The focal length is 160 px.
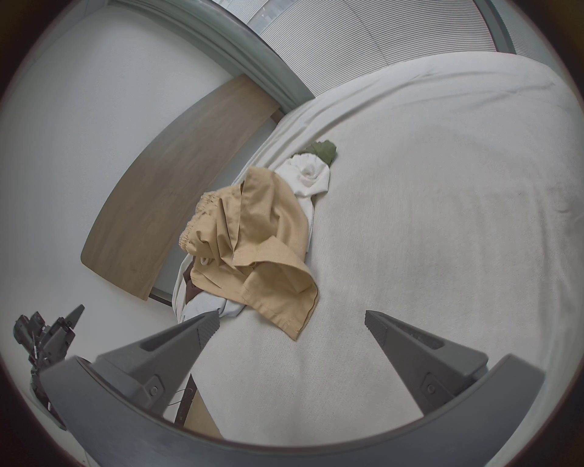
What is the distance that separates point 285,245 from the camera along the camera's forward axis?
0.209 metres

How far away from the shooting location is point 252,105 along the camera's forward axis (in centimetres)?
86.9

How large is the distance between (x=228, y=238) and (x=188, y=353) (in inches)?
8.85

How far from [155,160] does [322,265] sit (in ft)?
2.855

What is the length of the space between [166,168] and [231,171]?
355mm

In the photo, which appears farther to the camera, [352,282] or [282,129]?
[282,129]

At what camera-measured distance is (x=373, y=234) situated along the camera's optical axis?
0.180 m

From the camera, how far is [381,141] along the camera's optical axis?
0.807 ft

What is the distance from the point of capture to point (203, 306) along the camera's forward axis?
10.85 inches

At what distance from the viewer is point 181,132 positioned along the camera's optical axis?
0.626 metres

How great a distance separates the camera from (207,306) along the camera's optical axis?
10.69 inches

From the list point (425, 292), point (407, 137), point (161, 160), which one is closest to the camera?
point (425, 292)

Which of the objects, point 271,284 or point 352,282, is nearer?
point 352,282

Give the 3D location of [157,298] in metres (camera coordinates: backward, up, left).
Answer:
(-0.585, -0.310, 0.648)

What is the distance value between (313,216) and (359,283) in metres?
0.137

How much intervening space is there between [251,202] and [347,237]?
0.496ft

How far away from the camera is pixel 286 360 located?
0.164 meters

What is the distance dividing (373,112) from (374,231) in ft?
1.120

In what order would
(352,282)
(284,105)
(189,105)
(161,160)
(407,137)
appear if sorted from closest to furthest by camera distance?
(352,282) < (407,137) < (161,160) < (189,105) < (284,105)

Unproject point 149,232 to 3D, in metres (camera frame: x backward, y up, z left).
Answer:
(-0.567, 0.006, 0.645)

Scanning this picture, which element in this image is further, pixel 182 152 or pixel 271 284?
pixel 182 152

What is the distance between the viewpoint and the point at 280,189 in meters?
0.257

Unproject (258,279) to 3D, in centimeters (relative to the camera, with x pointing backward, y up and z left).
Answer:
(-21.1, -6.3, 4.5)
